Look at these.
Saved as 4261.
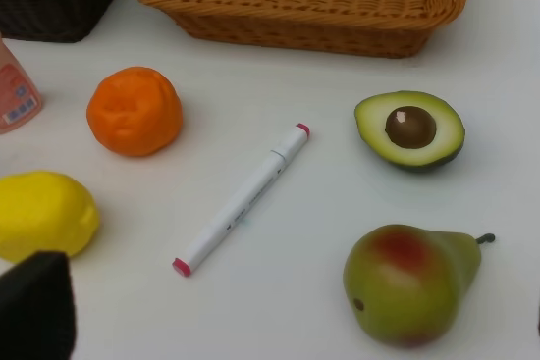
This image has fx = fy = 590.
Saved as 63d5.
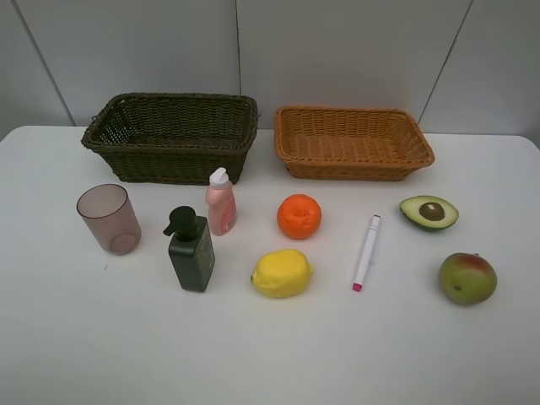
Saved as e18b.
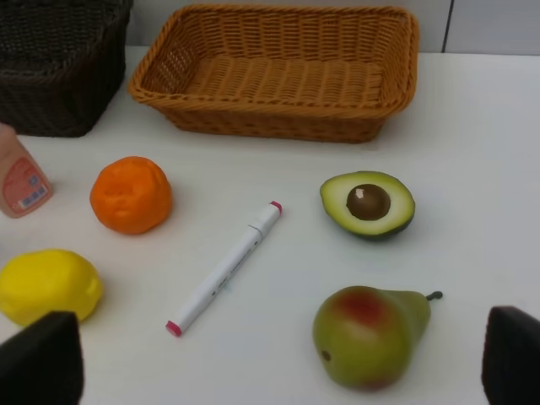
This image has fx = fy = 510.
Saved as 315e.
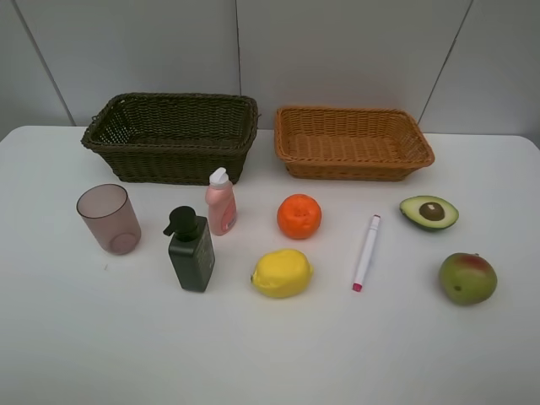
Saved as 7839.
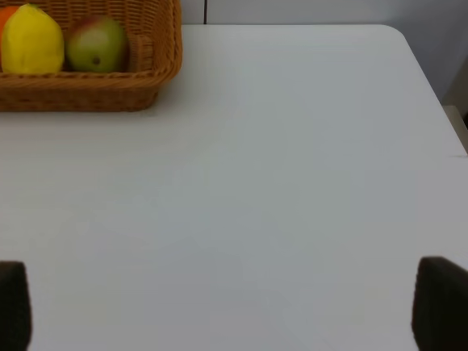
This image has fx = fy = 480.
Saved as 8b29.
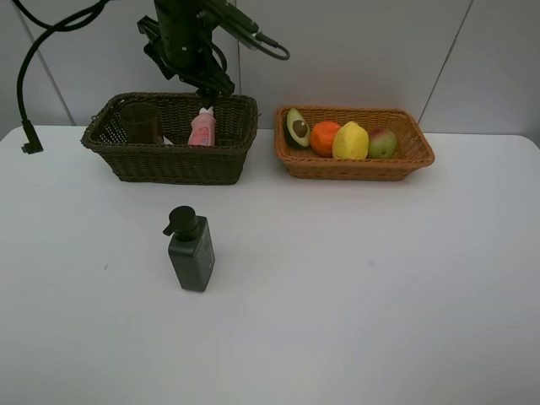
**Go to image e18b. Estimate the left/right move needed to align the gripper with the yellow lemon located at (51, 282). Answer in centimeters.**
left: 16.9 cm

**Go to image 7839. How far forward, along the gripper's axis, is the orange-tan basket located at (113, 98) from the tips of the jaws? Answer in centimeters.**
41.8 cm

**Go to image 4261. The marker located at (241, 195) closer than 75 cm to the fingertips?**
yes

